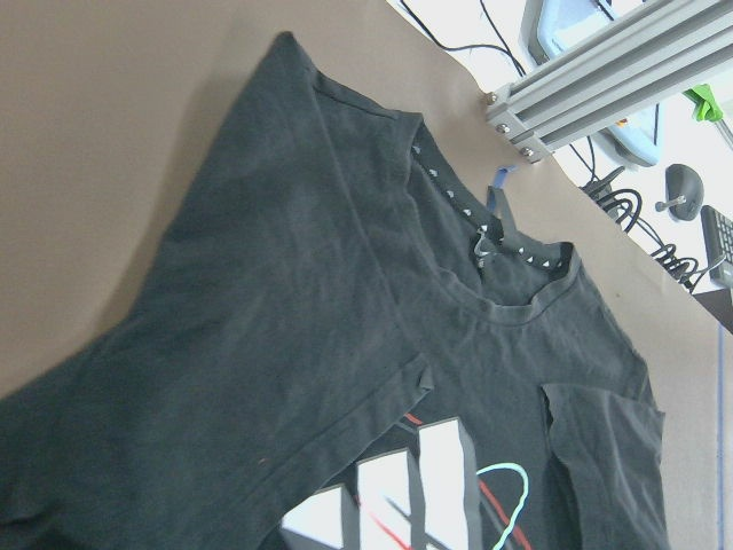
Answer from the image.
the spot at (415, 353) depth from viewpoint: 34.5 centimetres.
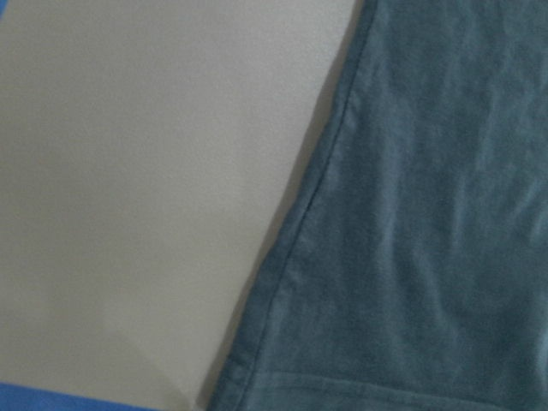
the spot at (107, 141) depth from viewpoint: 12.6 centimetres.
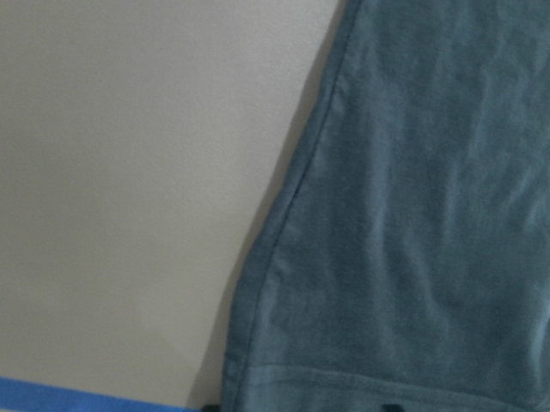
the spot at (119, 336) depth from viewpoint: 13.2 centimetres.
